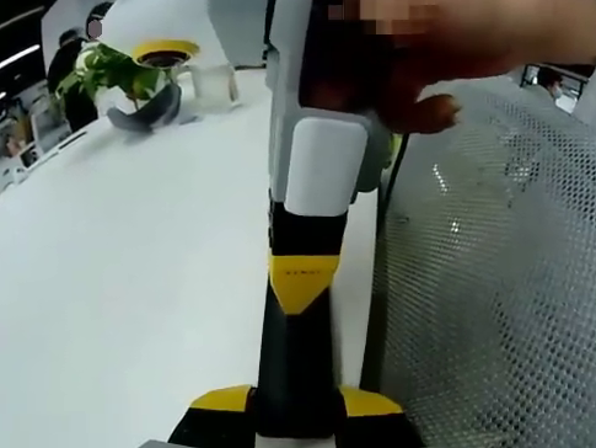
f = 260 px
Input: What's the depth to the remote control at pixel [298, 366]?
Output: roughly 112 millimetres
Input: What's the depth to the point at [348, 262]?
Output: roughly 184 millimetres
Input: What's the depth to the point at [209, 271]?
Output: roughly 181 millimetres
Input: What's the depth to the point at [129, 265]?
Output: roughly 186 millimetres
